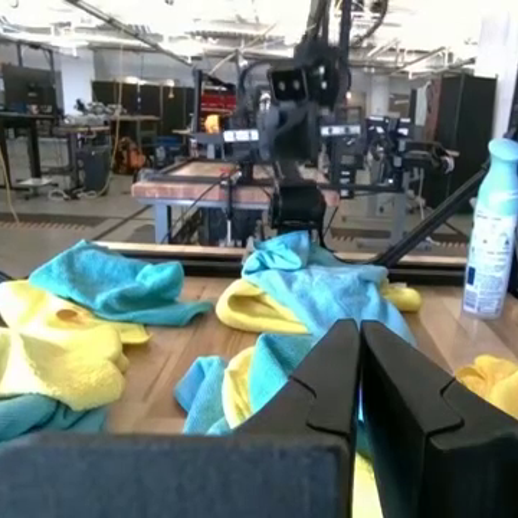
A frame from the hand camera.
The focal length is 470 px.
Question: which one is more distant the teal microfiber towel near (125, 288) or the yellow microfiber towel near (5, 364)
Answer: teal microfiber towel

